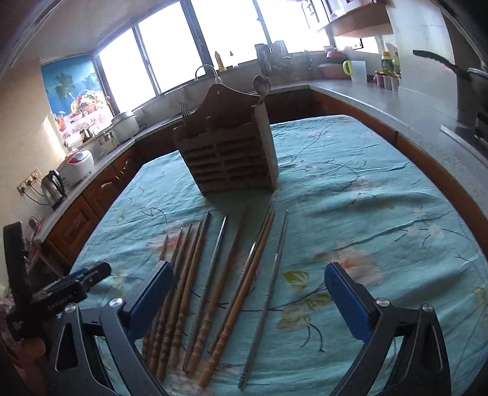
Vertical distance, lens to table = 7.0 inches
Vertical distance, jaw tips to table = 2.7 inches
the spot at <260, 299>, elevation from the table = 0.0 inches
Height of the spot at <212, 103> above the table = 5.8 inches
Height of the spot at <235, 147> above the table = 3.2 inches
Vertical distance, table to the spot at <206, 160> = 2.6 inches
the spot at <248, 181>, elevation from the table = 0.7 inches
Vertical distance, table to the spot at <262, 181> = 0.6 inches
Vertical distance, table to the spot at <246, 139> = 3.5 inches
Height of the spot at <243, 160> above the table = 2.2 inches
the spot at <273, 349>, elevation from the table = 0.0 inches
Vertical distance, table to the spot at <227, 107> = 5.3 inches
